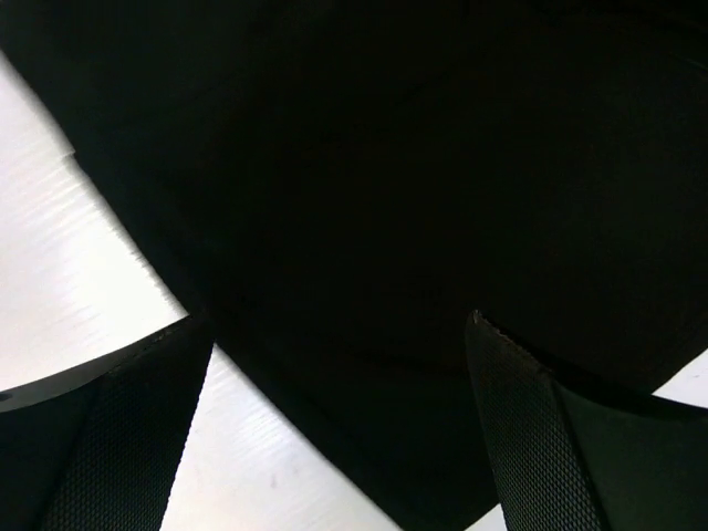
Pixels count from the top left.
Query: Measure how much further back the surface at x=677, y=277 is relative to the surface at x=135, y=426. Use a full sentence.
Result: With the surface at x=135, y=426 set to zero depth, the surface at x=677, y=277 sits at 15.2 cm.
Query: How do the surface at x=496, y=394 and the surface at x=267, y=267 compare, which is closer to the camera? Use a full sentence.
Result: Between the surface at x=496, y=394 and the surface at x=267, y=267, the one that comes first in depth is the surface at x=496, y=394.
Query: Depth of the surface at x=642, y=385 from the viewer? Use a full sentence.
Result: By my estimate, the surface at x=642, y=385 is 26.4 cm from the camera.
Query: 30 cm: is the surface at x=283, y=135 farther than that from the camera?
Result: No.
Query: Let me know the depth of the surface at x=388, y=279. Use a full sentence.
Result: By my estimate, the surface at x=388, y=279 is 22.2 cm from the camera.
